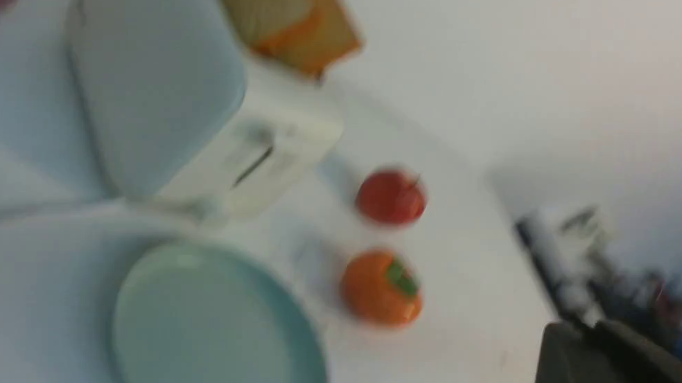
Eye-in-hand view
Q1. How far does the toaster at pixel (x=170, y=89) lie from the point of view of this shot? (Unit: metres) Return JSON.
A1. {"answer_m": 0.438}

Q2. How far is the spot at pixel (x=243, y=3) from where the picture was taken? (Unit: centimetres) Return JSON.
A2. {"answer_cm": 46.7}

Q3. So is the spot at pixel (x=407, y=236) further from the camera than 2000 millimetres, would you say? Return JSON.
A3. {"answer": false}

